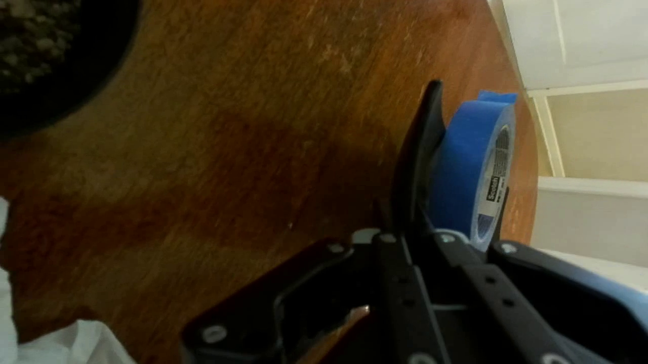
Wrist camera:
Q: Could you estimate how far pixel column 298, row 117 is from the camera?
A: 210 mm, roughly.
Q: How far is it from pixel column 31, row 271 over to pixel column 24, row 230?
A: The distance is about 15 mm.
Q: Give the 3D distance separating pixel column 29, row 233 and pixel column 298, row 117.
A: Somewhere around 131 mm.
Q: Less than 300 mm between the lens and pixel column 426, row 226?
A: yes
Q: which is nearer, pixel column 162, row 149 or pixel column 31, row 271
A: Pretty sure it's pixel column 31, row 271.
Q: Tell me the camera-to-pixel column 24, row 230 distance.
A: About 127 mm from the camera.
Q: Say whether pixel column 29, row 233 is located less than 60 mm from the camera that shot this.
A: no
